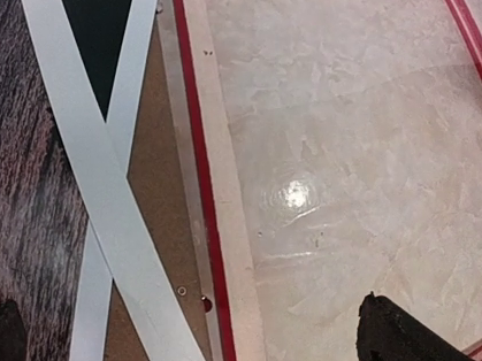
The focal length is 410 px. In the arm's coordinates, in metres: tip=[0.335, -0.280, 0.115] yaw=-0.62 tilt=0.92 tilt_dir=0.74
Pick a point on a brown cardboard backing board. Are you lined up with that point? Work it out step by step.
Brown cardboard backing board: pixel (155, 178)
Where the gripper would land, going straight down: (135, 317)
Error right in the image ≈ 0.010 m
Error up in the image ≈ 0.074 m
Image right, in the arm's axes = (cos(yaw), sin(yaw)) = (cos(-0.62), sin(-0.62)) = (0.814, -0.581)
Image up, in the arm's axes = (-sin(yaw), cos(yaw)) = (0.581, 0.814)
Move = error right · image right + error up · image up = 0.010 · (0.814, -0.581) + 0.074 · (0.581, 0.814) = (0.051, 0.054) m
Target = tip + move = (0.335, -0.280) + (0.051, 0.054) = (0.386, -0.226) m
Length of the move = √(0.051² + 0.054²) = 0.074 m
Lined up (within 0.02 m)? 0.074 ≥ 0.02, so no
